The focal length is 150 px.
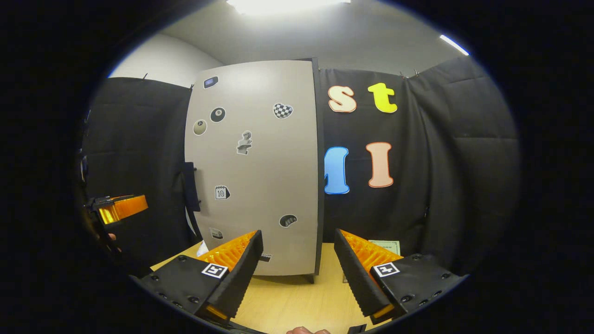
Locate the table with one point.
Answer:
(287,301)

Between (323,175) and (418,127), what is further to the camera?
(418,127)

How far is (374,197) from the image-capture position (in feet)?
2.715

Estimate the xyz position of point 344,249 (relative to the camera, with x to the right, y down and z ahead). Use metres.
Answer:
(0.041, 0.080, 0.111)

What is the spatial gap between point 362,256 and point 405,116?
3.593 ft

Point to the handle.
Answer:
(189, 185)

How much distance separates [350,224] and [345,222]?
0.033 metres

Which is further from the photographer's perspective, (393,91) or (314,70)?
(393,91)

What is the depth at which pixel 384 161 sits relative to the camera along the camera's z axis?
2.671 feet

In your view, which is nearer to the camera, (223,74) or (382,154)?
(223,74)

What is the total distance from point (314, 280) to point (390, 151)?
3.018 ft

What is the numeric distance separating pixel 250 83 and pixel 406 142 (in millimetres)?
959

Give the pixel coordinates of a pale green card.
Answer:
(385, 247)

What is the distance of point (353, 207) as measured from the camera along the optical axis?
0.855 m

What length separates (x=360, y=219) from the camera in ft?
2.776

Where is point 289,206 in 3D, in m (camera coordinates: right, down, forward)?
(-0.020, 0.099, 0.352)

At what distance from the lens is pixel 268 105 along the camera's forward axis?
1.041 feet

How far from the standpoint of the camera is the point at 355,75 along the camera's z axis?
826 mm

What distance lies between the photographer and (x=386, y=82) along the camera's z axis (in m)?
0.785

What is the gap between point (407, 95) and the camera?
2.422 ft
